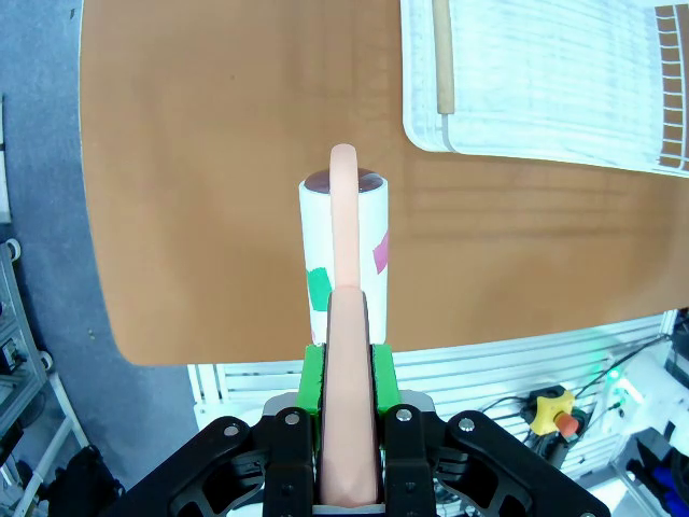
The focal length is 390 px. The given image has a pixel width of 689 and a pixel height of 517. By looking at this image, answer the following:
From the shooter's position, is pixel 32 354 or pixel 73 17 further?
pixel 32 354

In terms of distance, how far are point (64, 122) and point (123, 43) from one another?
3.351 feet

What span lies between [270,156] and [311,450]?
1.168 ft

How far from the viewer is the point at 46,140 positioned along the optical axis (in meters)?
1.038

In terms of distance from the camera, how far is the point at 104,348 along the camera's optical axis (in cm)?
130.4

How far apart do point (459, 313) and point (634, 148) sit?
0.366 m

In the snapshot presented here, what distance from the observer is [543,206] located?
456mm

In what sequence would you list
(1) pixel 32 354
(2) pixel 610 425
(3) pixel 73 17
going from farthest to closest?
(1) pixel 32 354 > (3) pixel 73 17 > (2) pixel 610 425

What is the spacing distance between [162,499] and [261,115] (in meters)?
0.382

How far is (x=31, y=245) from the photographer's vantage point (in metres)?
1.139

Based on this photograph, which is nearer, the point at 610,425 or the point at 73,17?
the point at 610,425

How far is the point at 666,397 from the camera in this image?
57.4cm

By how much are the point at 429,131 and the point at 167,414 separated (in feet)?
4.968

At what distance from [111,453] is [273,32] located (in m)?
1.893

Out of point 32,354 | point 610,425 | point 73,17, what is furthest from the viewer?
point 32,354

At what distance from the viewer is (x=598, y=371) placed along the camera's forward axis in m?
0.689

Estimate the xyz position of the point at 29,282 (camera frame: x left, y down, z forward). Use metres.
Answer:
(1.232, 0.072, 1.180)

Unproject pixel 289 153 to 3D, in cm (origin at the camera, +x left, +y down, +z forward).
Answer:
(5.9, -11.9, 40.5)

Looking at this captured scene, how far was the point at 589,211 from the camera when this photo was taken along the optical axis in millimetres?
466

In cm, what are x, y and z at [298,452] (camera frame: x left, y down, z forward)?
(1.1, 4.8, 9.1)

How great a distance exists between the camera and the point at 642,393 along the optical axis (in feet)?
2.035

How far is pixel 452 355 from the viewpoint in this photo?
62.1 centimetres

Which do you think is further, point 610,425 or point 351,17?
point 610,425
